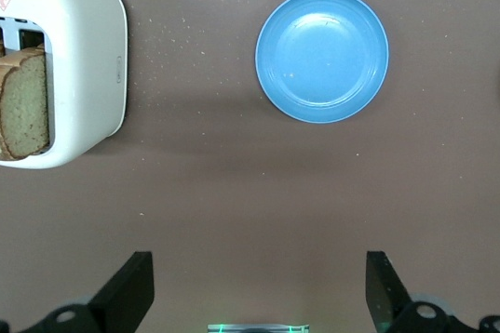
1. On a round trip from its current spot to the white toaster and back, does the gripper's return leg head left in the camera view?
no
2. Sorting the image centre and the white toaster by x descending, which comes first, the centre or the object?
the centre
